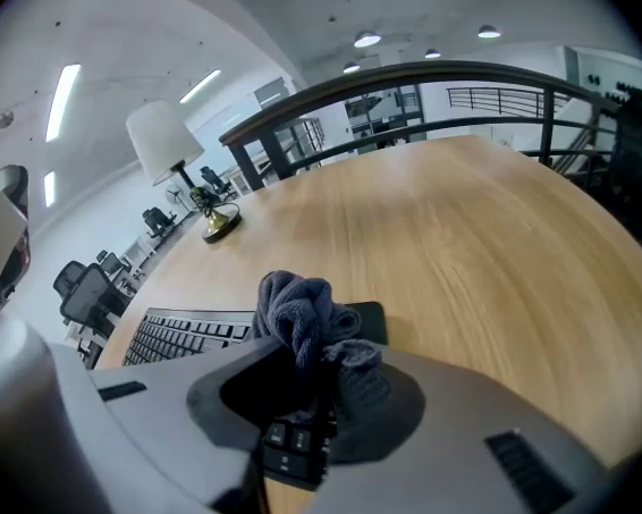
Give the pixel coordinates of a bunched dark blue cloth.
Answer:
[300,311]

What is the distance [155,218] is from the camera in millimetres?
3776

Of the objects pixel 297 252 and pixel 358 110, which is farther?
pixel 358 110

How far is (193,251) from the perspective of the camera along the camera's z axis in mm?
419

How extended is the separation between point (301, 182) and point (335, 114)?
261.82 inches

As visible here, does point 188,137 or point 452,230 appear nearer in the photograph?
point 452,230

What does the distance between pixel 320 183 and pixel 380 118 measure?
23.418 ft

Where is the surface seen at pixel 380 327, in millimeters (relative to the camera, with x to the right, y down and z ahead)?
(45, 53, 121)

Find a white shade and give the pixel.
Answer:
[165, 137]

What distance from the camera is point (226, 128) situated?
11.873ft

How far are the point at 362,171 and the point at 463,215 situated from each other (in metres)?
0.276

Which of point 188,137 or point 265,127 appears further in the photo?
point 265,127

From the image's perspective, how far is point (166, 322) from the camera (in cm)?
19.9

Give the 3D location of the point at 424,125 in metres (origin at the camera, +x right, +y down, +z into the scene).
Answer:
(0.393, -0.484, 0.492)

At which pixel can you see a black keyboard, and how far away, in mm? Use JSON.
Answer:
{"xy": [193, 337], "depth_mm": 164}

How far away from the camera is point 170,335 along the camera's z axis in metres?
0.177

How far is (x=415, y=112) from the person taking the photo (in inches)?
188.49

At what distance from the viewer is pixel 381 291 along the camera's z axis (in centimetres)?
16.2

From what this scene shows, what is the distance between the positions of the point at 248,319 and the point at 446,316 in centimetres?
18.2

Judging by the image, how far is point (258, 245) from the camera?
305 mm
